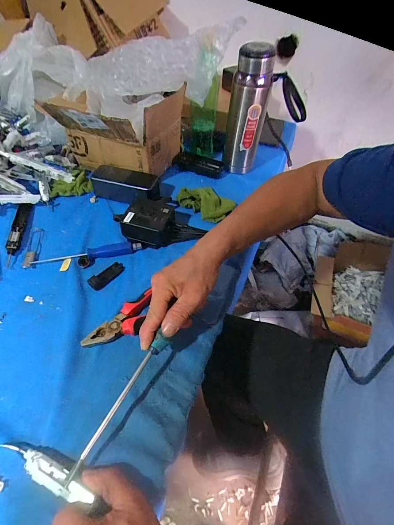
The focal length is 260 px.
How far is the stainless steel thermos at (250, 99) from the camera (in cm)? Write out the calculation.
Edges: (258, 41), (239, 174)
Real span across the line of sight ≈ 28.2 cm
Span in the image = sqrt((258 - 239)^2 + (174 - 41)^2) = 134 px
Depth = focal length * real span / span in the image = 260 * 28.2 / 134 = 54.7 cm
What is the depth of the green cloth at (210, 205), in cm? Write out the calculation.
Edges: (181, 188), (227, 215)
Real span across the line of sight ≈ 10.8 cm
Span in the image = sqrt((227 - 181)^2 + (215 - 188)^2) = 53 px
Depth = focal length * real span / span in the image = 260 * 10.8 / 53 = 53.0 cm
